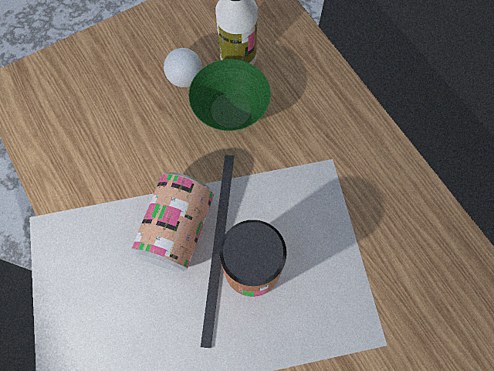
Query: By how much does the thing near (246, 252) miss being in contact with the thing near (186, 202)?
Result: about 4cm
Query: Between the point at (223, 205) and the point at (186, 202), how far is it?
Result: about 8cm
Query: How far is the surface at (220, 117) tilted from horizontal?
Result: about 1 deg
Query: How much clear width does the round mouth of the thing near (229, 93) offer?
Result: about 11cm
